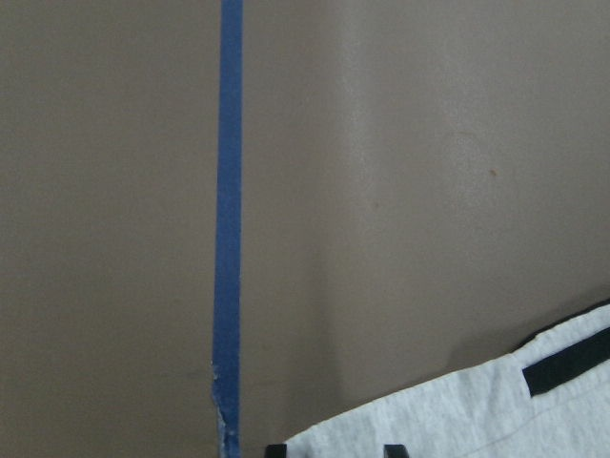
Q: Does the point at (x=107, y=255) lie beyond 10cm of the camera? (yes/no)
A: Yes.
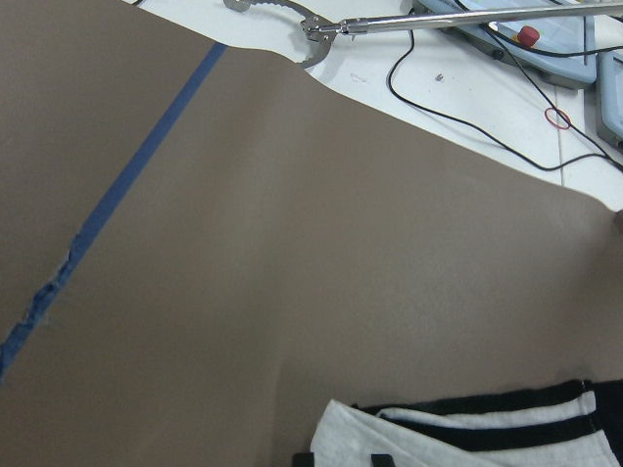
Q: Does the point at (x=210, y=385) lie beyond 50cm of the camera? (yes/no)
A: No.
